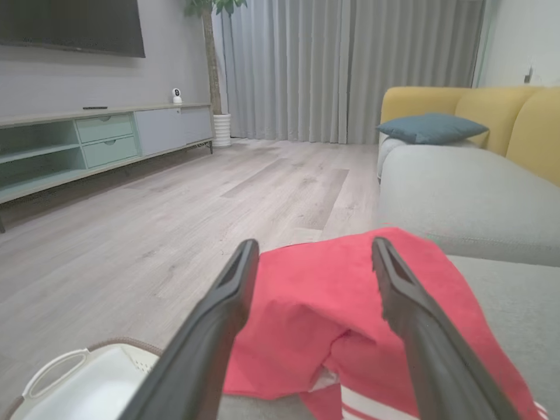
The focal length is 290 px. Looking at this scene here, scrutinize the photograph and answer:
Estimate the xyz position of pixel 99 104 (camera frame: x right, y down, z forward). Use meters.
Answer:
(-1.347, -0.789, 2.289)

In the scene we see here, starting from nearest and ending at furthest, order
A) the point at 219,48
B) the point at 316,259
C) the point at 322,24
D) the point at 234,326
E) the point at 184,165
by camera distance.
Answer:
the point at 234,326 → the point at 316,259 → the point at 184,165 → the point at 322,24 → the point at 219,48

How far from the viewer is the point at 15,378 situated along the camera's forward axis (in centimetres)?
69.1

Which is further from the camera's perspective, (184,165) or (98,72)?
(184,165)

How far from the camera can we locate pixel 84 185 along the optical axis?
7.120 feet

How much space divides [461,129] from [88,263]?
1.92 meters

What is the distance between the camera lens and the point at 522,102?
127.9cm

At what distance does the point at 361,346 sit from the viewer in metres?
0.17

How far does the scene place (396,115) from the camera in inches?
103.90

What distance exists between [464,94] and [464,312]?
9.035ft

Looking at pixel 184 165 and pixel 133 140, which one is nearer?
pixel 133 140

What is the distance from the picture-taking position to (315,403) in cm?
21.7

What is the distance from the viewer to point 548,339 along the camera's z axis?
0.25 meters

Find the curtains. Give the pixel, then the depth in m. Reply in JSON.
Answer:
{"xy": [301, 69], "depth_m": 3.569}

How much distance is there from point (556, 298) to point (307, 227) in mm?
1112

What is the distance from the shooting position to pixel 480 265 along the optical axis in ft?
1.33

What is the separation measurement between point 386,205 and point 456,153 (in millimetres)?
609

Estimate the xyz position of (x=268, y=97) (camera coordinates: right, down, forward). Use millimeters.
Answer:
(-146, -1479, 3834)
